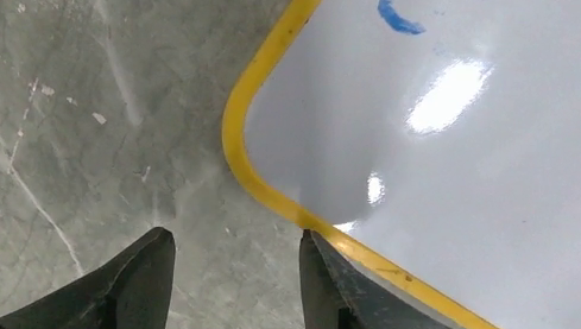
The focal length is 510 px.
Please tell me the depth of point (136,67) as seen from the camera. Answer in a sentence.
Point (136,67) lies at roughly 13.6 centimetres from the camera.
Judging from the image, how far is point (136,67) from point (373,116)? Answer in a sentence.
A string stretched from point (136,67) to point (373,116) would measure 6.5 centimetres.
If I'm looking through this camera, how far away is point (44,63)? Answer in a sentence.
Relative to the camera, point (44,63) sits at a depth of 13.6 centimetres.
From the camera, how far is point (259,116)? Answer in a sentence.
Along the camera's viewing axis, point (259,116) is 14.2 centimetres out.
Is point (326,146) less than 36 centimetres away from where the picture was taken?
Yes
